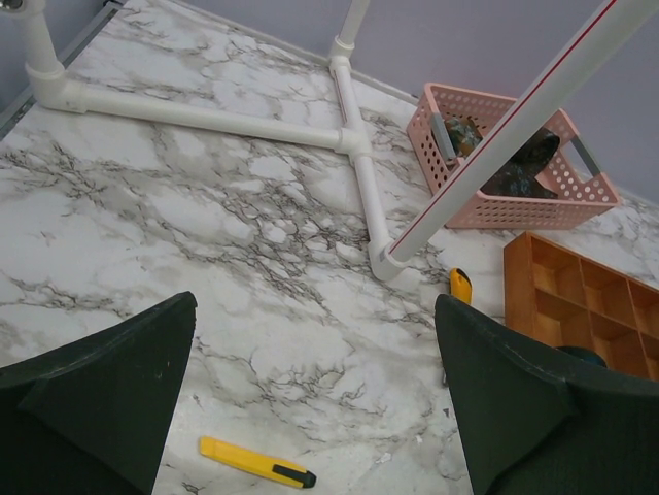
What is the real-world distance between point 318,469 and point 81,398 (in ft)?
1.051

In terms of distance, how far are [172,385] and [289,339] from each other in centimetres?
28.2

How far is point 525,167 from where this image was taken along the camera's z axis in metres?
0.686

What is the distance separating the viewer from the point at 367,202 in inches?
19.89

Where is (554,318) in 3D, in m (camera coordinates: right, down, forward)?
(0.298, 0.088, 0.540)

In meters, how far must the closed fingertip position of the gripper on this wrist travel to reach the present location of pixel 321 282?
0.303

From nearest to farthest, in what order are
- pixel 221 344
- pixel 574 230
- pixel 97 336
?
1. pixel 97 336
2. pixel 221 344
3. pixel 574 230

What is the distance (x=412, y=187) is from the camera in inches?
22.97

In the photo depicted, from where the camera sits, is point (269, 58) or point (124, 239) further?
point (269, 58)

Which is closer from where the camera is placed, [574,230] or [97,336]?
[97,336]

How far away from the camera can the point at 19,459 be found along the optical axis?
2.63 inches

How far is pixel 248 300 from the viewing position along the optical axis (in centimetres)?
41.2

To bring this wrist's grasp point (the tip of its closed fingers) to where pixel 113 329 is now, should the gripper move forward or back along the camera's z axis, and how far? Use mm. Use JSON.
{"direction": "back", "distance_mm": 42}

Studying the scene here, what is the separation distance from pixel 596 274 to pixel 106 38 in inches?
29.39

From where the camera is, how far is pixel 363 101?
2.115 ft

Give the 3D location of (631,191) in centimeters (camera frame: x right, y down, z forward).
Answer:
(60.4, -12.3, 80.6)

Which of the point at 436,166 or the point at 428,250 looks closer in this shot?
the point at 428,250

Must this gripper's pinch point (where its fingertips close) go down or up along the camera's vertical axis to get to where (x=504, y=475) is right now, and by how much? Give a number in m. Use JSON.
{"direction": "down", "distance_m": 0.032}

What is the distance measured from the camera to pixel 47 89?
412mm

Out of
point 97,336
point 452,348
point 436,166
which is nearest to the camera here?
point 97,336

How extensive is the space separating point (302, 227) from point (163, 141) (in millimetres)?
191

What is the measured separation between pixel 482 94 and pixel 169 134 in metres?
0.460

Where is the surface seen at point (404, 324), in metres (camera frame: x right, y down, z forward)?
(0.082, 0.082, 0.462)

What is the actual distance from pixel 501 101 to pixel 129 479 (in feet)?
2.283

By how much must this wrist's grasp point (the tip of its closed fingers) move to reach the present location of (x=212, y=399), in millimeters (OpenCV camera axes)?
(-99, 110, 205)

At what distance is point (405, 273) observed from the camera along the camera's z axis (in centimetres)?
49.9

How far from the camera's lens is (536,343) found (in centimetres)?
9.7
